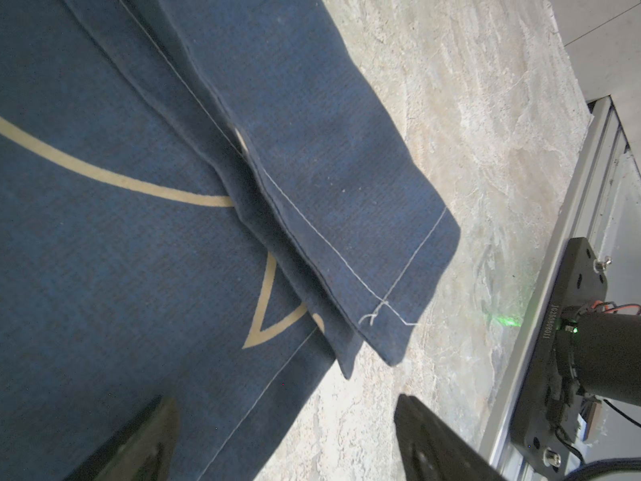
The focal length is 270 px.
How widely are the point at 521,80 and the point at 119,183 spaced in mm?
338

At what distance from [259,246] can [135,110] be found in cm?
6.5

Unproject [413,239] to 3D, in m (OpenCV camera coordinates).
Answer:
(0.052, 0.000, 0.161)

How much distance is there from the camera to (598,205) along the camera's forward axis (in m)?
0.346

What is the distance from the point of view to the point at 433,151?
191mm

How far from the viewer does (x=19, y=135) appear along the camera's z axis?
0.073 meters

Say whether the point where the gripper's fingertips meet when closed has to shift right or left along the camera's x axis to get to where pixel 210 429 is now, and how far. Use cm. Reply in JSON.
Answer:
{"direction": "left", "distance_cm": 3.2}

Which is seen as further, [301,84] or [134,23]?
[301,84]

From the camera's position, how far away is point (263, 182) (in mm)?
107

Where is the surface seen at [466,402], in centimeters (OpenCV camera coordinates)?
(9.8, 10.3, 19.3)

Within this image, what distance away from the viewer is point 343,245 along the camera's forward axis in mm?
132

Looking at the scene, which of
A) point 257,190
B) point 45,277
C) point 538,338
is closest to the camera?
point 45,277

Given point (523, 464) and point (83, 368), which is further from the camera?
point (523, 464)

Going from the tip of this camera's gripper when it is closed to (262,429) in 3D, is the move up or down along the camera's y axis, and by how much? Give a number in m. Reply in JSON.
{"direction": "down", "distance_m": 0.023}

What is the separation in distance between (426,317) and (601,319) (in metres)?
0.176

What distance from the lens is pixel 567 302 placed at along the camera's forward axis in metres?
0.264

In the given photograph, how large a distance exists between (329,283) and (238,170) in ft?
0.200

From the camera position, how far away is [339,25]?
149 millimetres

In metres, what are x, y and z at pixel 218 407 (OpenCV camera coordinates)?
(-0.040, 0.061, 0.100)

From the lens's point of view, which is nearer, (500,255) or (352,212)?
(352,212)

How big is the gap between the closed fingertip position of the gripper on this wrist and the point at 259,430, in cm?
3.2

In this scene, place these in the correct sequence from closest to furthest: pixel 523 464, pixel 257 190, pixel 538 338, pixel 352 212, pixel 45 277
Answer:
pixel 45 277, pixel 257 190, pixel 352 212, pixel 523 464, pixel 538 338

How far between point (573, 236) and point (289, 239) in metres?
0.333

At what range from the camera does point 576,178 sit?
0.328m

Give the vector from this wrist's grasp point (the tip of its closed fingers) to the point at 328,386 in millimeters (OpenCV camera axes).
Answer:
(13, 14, 36)

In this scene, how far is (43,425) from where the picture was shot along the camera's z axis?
7.2 cm

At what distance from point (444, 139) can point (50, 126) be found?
0.212 m
